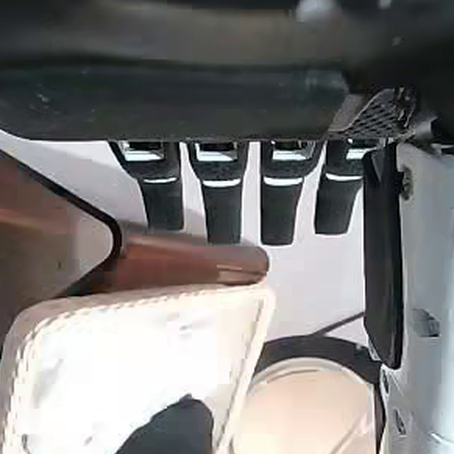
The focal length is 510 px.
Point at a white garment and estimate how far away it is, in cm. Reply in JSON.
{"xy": [111, 370], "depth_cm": 43.3}
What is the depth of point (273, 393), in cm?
75.1
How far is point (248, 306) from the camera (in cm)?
56.7
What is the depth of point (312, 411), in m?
0.724
